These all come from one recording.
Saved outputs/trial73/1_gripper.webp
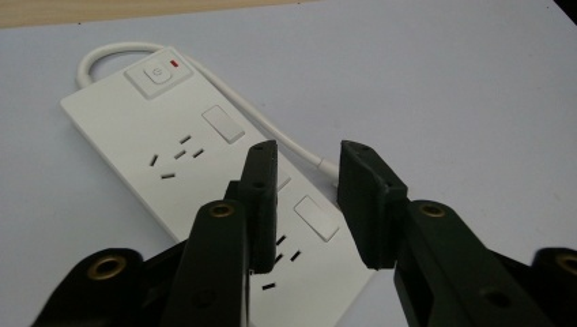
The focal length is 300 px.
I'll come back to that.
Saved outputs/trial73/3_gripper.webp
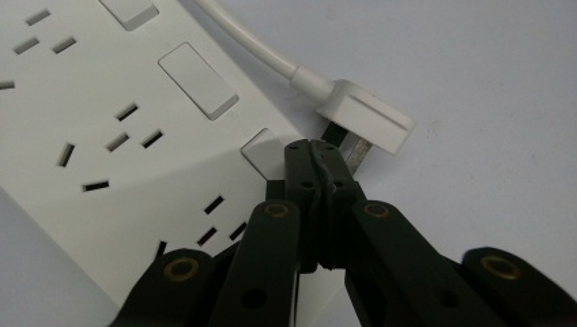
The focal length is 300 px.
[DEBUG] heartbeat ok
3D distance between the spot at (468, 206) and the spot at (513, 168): 1.6 inches
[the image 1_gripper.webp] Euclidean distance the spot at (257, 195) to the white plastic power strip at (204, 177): 4.5 inches
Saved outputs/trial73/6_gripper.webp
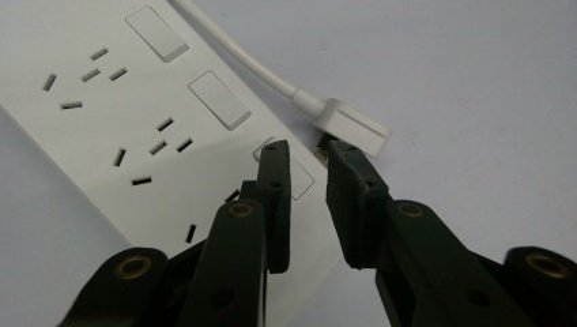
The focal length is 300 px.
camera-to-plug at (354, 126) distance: 5.7 inches
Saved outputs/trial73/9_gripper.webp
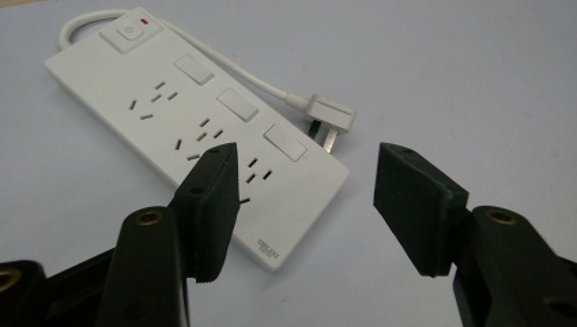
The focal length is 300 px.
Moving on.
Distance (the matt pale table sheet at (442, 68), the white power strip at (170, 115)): 10.3 inches
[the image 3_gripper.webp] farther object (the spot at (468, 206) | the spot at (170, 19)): the spot at (468, 206)
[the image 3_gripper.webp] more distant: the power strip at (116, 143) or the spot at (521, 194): the spot at (521, 194)
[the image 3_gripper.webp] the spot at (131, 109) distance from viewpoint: 4.2 inches
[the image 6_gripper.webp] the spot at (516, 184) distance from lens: 8.0 inches
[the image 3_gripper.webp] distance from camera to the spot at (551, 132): 7.1 inches
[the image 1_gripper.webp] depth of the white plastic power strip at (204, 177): 7.3 inches
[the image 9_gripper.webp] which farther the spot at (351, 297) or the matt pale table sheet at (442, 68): the matt pale table sheet at (442, 68)
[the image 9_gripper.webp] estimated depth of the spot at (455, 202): 3.0 inches
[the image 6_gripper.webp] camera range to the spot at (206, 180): 5.2 inches
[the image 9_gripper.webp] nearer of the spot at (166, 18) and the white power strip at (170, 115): the white power strip at (170, 115)
